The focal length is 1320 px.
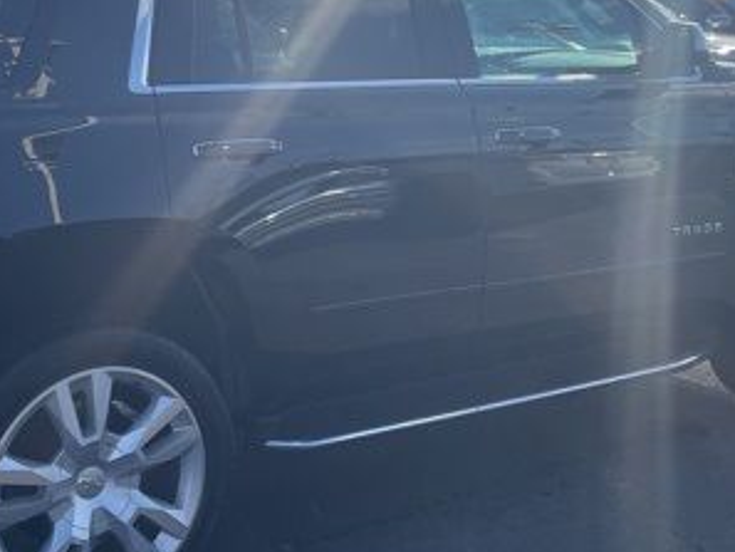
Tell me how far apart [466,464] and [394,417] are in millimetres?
785

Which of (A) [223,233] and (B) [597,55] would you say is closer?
(A) [223,233]

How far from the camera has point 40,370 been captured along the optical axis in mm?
3258

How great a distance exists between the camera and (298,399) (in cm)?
393

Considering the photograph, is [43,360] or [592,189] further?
[592,189]

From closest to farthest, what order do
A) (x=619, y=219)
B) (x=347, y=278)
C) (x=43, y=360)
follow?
1. (x=43, y=360)
2. (x=347, y=278)
3. (x=619, y=219)

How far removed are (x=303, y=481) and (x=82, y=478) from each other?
1.33 meters

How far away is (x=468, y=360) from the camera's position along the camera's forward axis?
431cm

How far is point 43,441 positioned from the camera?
3406mm

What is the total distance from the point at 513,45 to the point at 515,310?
0.88 meters

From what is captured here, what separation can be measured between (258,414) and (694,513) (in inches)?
59.0

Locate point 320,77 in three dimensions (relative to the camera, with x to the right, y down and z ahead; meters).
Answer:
(-0.14, -0.58, 3.86)

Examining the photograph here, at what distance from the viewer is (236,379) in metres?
3.80

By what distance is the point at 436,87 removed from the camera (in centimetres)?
408

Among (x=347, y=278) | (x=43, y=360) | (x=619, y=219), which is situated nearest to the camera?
(x=43, y=360)

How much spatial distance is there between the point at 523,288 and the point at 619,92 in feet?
2.62

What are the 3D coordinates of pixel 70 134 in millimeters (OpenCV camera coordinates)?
(-749, -355, 3258)

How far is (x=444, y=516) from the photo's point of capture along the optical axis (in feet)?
14.2

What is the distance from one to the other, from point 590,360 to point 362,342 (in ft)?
3.40

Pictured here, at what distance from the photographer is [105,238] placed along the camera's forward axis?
334cm

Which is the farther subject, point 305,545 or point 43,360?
point 305,545

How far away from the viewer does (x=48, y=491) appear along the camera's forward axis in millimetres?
3365

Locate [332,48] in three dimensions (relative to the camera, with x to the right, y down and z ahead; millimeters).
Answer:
(-103, -683, 3930)
